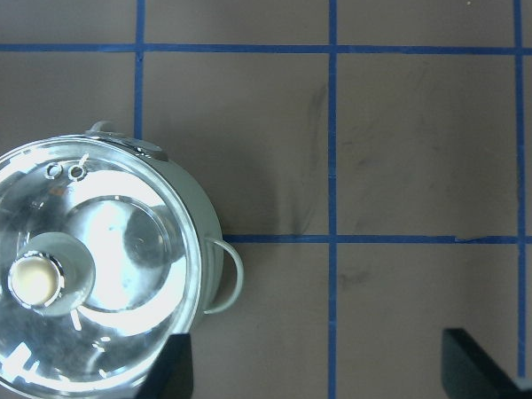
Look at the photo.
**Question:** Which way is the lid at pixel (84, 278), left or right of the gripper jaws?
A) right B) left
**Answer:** B

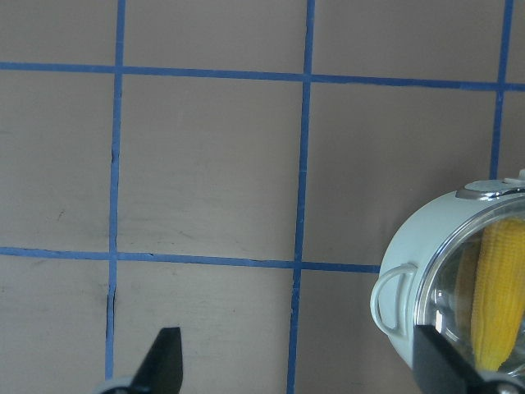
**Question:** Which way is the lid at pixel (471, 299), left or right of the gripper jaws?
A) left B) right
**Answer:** B

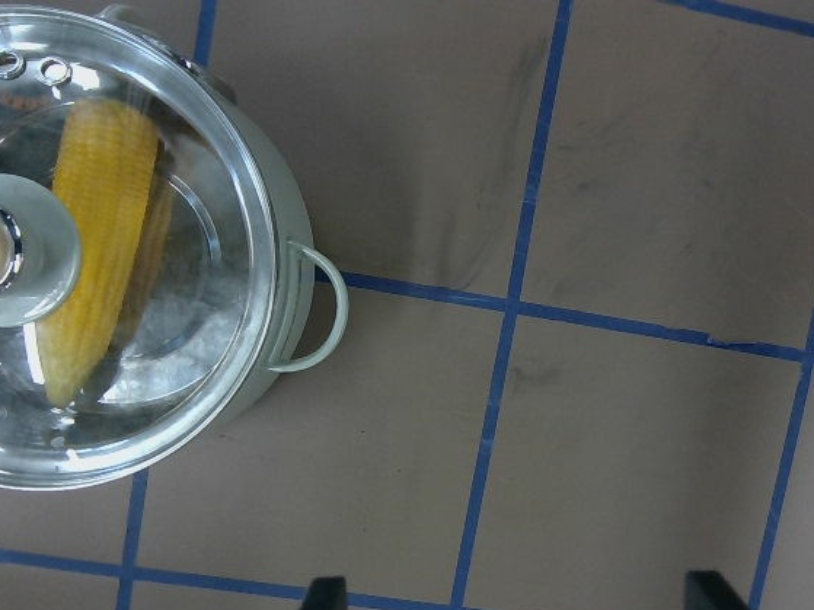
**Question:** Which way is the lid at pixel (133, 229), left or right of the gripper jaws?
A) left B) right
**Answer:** A

